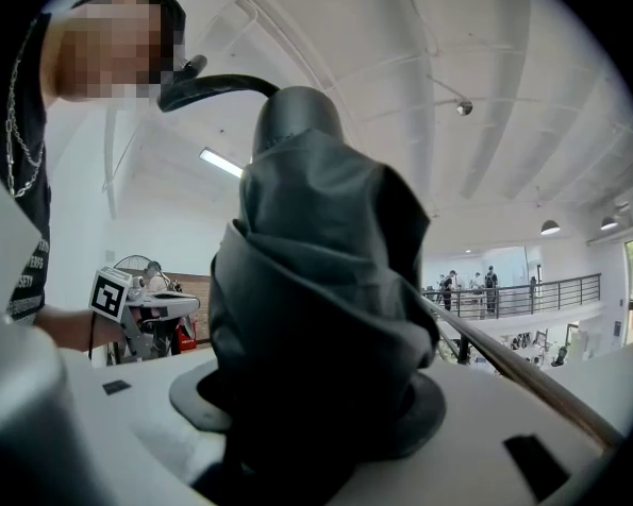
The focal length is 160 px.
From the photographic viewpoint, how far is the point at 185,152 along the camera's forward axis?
170.7cm

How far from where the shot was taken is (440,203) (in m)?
3.67

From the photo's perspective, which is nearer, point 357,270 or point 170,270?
point 357,270

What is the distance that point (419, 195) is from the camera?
11.394 ft

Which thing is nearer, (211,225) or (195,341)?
(195,341)

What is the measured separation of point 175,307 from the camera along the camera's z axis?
219 mm

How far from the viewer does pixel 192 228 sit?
2.34 meters

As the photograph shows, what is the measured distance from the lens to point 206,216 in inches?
101.91

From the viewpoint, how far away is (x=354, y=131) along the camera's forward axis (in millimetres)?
1982

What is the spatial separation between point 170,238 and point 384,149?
12.314 ft

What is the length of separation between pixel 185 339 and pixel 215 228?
2.07m

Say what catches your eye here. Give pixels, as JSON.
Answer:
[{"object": "folded black umbrella", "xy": [318, 291]}]

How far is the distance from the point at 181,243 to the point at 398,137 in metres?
3.86

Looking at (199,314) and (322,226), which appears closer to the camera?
(322,226)

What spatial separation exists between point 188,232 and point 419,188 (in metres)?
4.82

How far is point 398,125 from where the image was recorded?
1.85 meters

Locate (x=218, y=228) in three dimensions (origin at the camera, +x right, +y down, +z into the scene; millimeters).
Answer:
(-1914, -505, 2828)

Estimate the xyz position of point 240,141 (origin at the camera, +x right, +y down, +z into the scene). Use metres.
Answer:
(-1.038, -1.575, 1.872)
